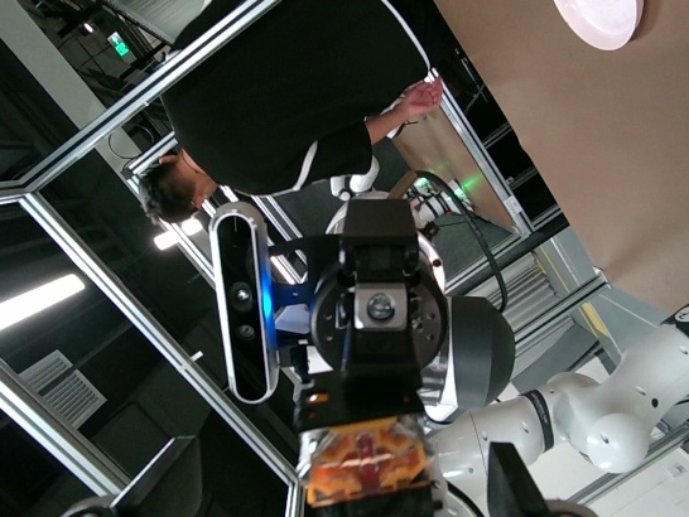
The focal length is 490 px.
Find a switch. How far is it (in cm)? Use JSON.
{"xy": [366, 467], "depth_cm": 19.7}
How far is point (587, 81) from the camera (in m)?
0.844
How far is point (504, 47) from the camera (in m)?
1.053
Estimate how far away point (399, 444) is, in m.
0.200
